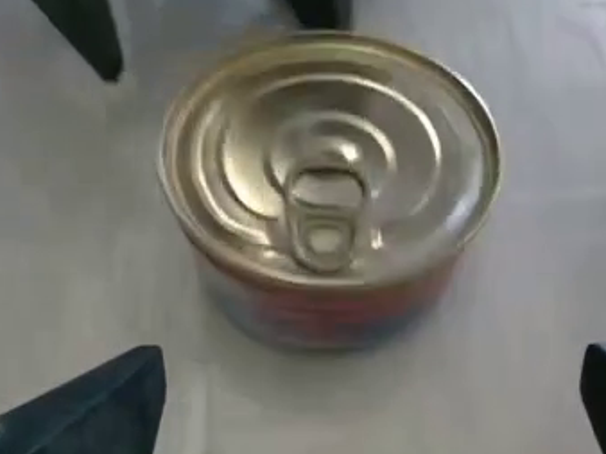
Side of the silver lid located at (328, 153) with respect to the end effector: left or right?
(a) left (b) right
(a) left
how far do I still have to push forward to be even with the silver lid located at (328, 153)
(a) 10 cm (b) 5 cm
(b) 5 cm
